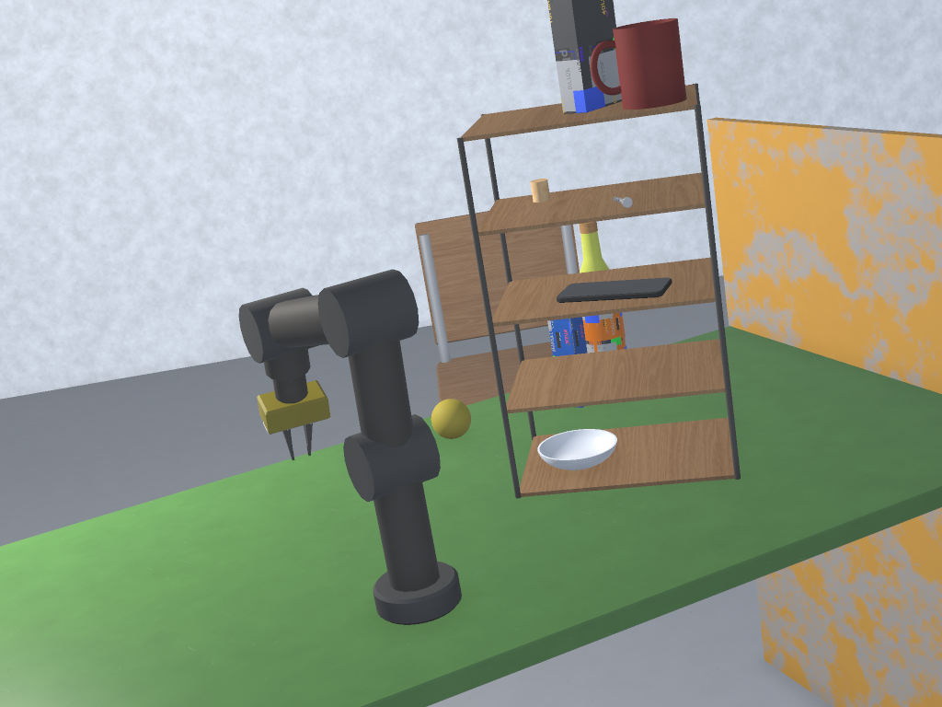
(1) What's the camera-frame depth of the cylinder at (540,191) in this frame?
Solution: Approx. 1.90 m
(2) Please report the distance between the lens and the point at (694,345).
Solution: Approx. 1.99 m
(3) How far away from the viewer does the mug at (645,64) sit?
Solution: Approx. 1.70 m
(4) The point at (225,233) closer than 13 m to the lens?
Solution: Yep
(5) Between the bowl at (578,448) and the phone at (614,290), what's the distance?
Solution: Approx. 0.29 m
